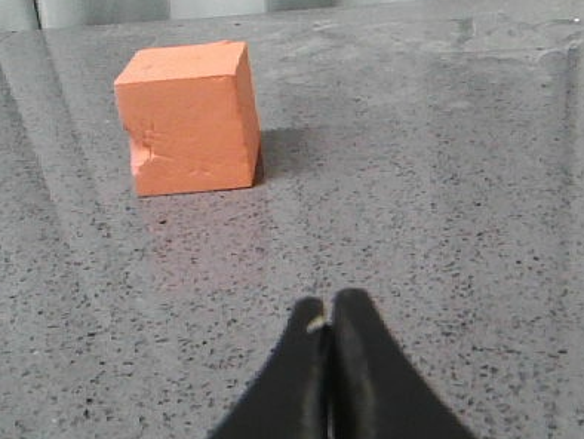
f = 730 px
fingertips to the orange cube = 25cm.
